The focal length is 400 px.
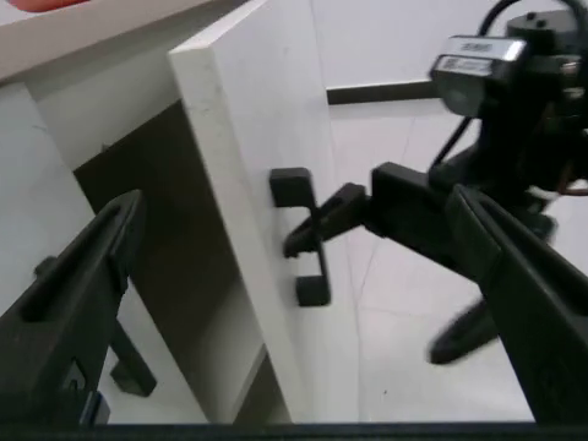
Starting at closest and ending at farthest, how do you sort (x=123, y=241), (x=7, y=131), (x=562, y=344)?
1. (x=562, y=344)
2. (x=123, y=241)
3. (x=7, y=131)

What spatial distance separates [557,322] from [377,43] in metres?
1.880

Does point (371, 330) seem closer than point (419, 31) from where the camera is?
Yes

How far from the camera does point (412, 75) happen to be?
1802 millimetres

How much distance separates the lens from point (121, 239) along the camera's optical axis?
0.348 feet

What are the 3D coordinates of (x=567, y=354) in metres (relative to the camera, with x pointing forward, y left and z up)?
(0.082, -0.054, -0.027)

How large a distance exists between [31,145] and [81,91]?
0.160 feet

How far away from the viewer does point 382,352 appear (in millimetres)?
914

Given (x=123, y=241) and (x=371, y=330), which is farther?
(x=371, y=330)

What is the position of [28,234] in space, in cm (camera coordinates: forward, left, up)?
(21.0, 14.5, -0.8)

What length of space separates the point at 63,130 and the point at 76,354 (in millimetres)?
187

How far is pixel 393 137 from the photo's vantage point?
1.638m

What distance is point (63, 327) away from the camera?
77 mm

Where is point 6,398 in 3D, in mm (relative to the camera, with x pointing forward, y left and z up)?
(64, 48, -30)

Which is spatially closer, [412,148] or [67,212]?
[67,212]

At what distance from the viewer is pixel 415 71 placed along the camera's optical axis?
1790 millimetres

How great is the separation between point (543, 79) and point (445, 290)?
834 mm

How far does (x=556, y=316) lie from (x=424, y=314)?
939 millimetres

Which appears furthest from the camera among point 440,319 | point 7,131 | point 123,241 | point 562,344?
point 440,319

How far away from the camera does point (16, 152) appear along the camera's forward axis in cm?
20.0

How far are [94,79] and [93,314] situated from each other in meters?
0.207

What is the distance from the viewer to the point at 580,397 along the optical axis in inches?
3.13

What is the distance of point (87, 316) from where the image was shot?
0.286 ft
